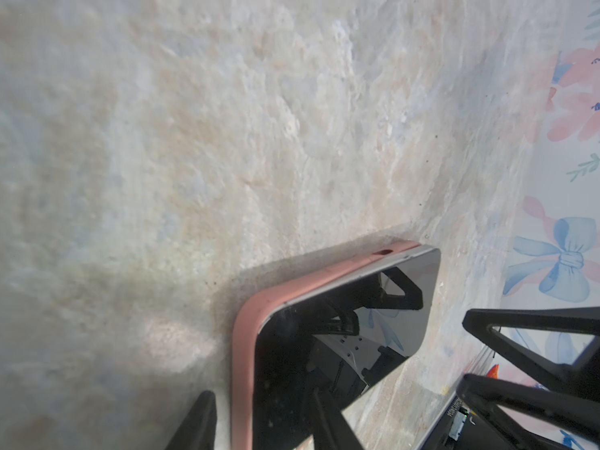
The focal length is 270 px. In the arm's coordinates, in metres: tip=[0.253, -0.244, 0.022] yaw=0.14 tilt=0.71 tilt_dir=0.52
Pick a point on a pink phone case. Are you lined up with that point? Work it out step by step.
Pink phone case: at (242, 377)
Going straight down, the gripper lands at: (257, 401)
Offset right in the image ~ -0.004 m
Offset up in the image ~ 0.009 m
Image right, in the arm's axes = (cos(yaw), sin(yaw)) = (cos(0.14), sin(0.14)) = (0.990, 0.140)
Image up, in the arm's axes = (-sin(yaw), cos(yaw)) = (-0.140, 0.990)
Move = offset right * image right + offset up * image up = -0.004 * (0.990, 0.140) + 0.009 * (-0.140, 0.990) = (-0.005, 0.008) m
Target = tip + move = (0.253, -0.244) + (-0.005, 0.008) = (0.248, -0.236) m
Distance to move = sqrt((-0.005)**2 + 0.008**2) = 0.009 m
Lined up (within 0.02 m)? 0.009 < 0.02, so yes
